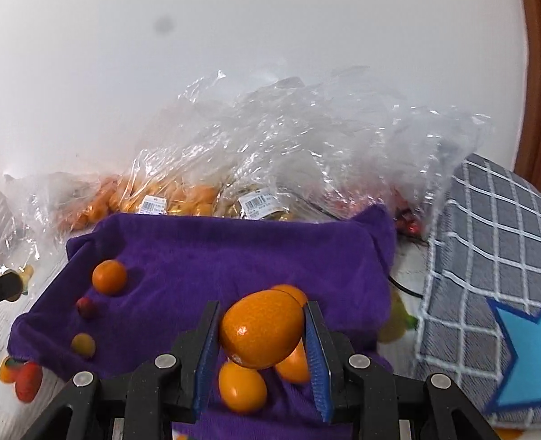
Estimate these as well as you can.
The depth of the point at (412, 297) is 241 mm.
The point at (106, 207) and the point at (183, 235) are 191 mm apart.
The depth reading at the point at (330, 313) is 226 mm.
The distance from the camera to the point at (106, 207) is 403 mm.
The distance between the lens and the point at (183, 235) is 321 mm.
